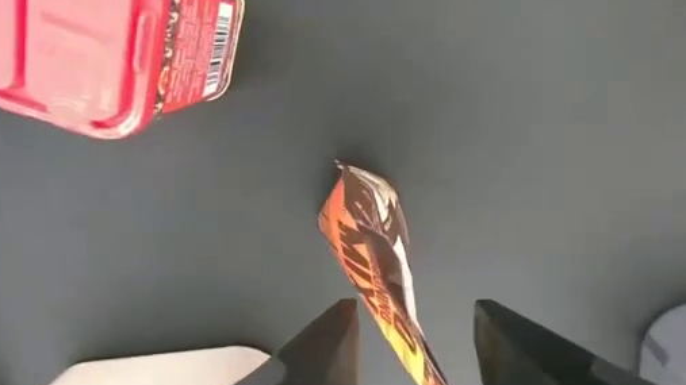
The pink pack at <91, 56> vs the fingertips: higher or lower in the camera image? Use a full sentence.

In the camera image, the pink pack at <91, 56> appears higher than the fingertips.

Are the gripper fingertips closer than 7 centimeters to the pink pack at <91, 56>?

No

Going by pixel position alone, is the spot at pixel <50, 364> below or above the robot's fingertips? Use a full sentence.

The spot at pixel <50, 364> appears below the robot's fingertips in the image.

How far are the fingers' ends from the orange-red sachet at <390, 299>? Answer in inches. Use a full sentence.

The distance separating the orange-red sachet at <390, 299> from the fingertips is 0.6 inches.

